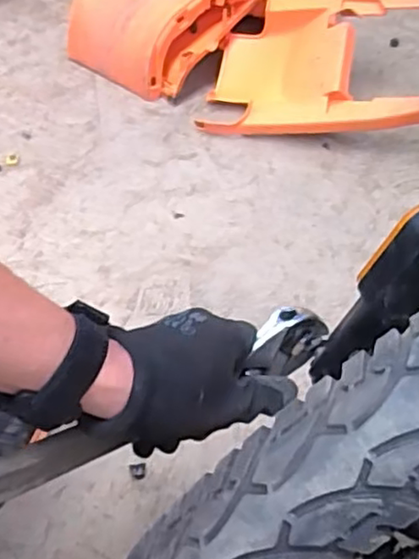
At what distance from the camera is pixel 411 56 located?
106.2cm

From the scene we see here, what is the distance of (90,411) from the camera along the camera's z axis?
1.182ft

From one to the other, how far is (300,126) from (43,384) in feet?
2.17

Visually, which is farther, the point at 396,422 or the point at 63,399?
the point at 63,399

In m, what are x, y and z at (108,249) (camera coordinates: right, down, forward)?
(-0.129, -0.041, 0.829)

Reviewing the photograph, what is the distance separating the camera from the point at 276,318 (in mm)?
436

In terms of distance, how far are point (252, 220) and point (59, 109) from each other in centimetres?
41.8

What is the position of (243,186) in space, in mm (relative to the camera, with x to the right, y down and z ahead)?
(48, -131, 882)

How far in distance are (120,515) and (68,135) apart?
1.970 feet

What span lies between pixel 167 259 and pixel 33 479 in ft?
1.44

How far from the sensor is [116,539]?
606mm

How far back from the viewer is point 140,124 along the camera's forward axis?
99.5cm

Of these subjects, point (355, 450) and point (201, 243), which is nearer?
point (355, 450)

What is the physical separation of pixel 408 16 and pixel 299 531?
43.28 inches

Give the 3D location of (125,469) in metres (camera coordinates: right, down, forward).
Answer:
(-0.079, 0.179, 0.642)

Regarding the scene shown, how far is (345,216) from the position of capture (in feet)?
2.71

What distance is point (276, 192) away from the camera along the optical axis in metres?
0.87

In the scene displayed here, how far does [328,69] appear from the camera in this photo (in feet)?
2.90

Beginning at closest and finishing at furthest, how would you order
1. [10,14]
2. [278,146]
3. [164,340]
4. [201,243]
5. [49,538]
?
[164,340] → [49,538] → [201,243] → [278,146] → [10,14]

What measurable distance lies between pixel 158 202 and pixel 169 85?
0.25m

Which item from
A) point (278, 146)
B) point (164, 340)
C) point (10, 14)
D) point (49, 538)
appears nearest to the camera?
point (164, 340)

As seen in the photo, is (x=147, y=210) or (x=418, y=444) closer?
(x=418, y=444)

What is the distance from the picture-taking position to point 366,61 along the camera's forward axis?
107.6 cm
